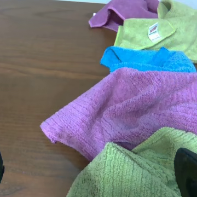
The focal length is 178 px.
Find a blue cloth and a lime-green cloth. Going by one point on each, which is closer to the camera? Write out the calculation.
Blue cloth: at (148, 57), depth ≈ 32.5 cm
Lime-green cloth: at (159, 165), depth ≈ 17.2 cm
Comparison: 17.2 < 32.5
Answer: lime-green cloth
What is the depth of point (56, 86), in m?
0.301
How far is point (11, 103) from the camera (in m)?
0.272
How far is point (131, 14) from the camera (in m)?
0.399
